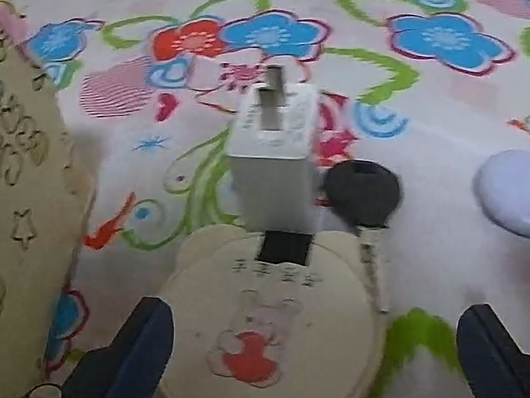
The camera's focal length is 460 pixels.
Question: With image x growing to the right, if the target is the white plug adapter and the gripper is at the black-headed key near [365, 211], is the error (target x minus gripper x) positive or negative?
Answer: negative

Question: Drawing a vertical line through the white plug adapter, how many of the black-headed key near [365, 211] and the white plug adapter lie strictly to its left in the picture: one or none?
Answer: none

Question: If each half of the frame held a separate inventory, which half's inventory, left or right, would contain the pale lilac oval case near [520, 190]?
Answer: right

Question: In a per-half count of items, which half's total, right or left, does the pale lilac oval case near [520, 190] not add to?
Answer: left

